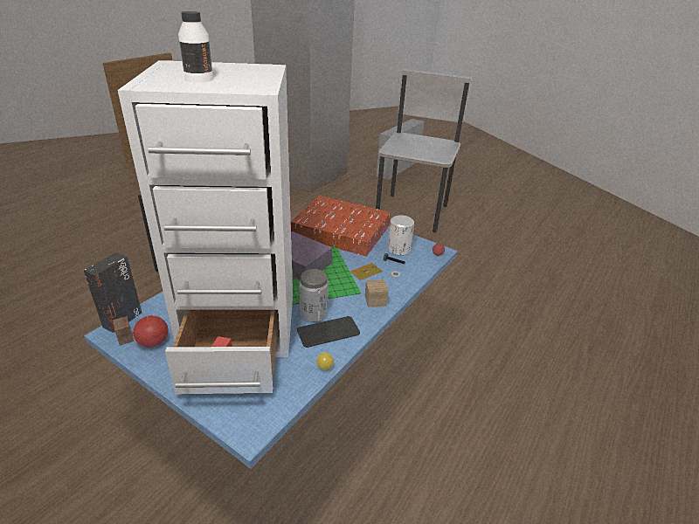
> From the camera, how far is the can @ column 400, row 235, in meters? Answer in JSON.
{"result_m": 1.44}
> From the camera, how far is the ball @ column 325, row 361, in meters? Answer in JSON.
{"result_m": 1.05}
> From the camera, how far is the cube @ column 376, row 293, in meters? Answer in JSON.
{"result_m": 1.24}
> From the camera, how far is the bottle @ column 195, row 49, in meters? Answer in JSON.
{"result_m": 0.78}
> From the camera, how far is the spot at column 613, row 352, in meters? Answer in JSON.
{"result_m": 2.10}
> From the camera, how far is the spot at column 342, row 293, in meters? Answer in JSON.
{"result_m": 1.31}
